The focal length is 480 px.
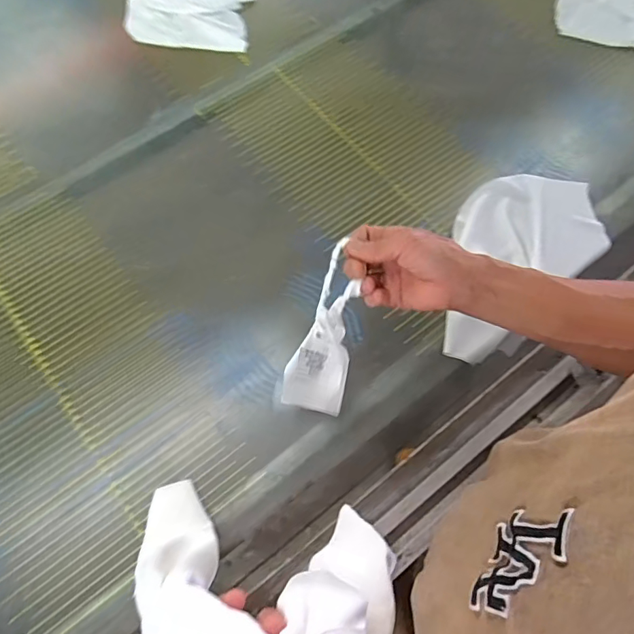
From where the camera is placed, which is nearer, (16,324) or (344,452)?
(344,452)

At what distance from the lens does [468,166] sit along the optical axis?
0.683 m

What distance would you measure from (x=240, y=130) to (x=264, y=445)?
447mm

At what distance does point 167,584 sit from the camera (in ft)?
1.128

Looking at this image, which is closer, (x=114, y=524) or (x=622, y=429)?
(x=622, y=429)

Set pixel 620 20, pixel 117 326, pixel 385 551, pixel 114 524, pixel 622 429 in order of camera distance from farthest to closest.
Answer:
pixel 620 20, pixel 117 326, pixel 114 524, pixel 385 551, pixel 622 429

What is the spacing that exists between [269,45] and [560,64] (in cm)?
46.1

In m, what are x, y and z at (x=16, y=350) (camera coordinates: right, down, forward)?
(-0.358, 0.041, 0.583)

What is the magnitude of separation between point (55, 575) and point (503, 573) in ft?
1.465

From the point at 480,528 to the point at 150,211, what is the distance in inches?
21.32

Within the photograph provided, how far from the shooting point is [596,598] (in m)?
0.203

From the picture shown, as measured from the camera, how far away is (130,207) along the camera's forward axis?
650 mm

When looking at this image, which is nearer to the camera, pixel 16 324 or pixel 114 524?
pixel 114 524

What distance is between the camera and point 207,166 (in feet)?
2.220

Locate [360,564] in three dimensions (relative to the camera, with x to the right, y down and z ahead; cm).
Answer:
(4.1, 22.9, 44.2)

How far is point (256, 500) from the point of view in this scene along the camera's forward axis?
0.515 meters

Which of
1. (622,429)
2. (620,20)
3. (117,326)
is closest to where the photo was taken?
(622,429)

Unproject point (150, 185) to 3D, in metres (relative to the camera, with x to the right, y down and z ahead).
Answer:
(-0.226, -0.178, 0.663)

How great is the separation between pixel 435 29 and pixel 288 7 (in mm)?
248

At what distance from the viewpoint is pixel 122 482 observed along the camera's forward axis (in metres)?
0.522

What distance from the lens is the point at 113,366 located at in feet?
1.890

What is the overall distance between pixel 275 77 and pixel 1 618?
2.465ft

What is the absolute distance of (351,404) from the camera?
0.542m
